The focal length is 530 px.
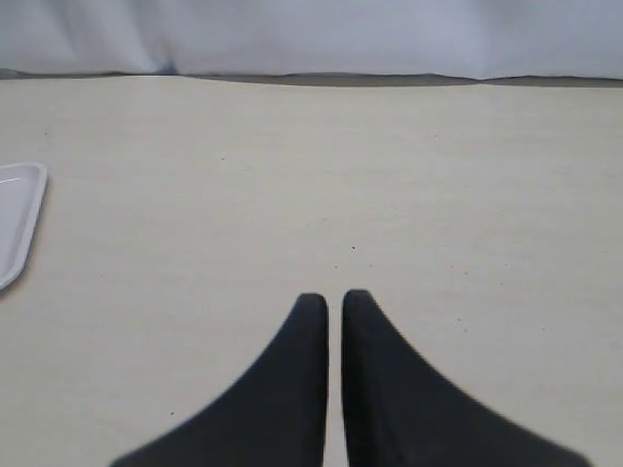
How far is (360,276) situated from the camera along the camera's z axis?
392 mm

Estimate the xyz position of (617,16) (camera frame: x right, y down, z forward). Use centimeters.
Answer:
(33.6, -23.9, 58.0)

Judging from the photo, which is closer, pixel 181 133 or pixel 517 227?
pixel 517 227

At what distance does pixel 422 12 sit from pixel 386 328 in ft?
1.962

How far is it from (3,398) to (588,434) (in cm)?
33.2

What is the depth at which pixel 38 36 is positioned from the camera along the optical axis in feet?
2.360

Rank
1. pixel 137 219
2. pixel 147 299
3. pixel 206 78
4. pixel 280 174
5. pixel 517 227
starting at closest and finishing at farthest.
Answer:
1. pixel 147 299
2. pixel 517 227
3. pixel 137 219
4. pixel 280 174
5. pixel 206 78

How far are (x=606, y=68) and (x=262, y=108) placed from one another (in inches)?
15.89

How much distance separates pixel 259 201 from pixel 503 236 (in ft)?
0.681

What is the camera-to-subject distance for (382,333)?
0.313 ft

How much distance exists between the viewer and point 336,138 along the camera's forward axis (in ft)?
1.842

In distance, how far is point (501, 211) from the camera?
1.454 ft

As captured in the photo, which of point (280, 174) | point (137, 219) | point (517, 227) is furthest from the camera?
point (280, 174)

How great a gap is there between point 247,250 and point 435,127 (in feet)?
0.882

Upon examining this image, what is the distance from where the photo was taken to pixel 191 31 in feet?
2.239

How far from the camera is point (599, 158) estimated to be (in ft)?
1.639

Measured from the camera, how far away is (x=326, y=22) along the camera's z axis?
0.640 meters

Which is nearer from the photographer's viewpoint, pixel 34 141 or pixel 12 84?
pixel 34 141

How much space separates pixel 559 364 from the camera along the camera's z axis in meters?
0.323

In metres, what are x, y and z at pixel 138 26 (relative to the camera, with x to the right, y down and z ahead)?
(-0.226, -0.271, 0.691)

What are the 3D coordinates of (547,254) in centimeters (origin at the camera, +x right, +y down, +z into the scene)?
(17.5, 1.5, 39.8)

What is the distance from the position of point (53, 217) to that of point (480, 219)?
36.8cm

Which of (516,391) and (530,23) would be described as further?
(530,23)
